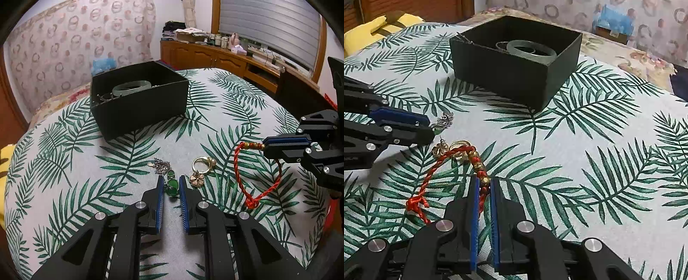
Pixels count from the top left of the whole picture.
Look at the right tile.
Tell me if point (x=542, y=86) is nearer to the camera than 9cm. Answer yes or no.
no
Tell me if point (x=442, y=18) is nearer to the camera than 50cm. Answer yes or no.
no
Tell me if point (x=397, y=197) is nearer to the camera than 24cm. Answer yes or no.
yes
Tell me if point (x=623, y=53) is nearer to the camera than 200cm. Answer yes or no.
yes
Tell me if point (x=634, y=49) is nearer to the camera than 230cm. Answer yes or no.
yes
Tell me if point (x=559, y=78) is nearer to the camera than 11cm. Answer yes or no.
no
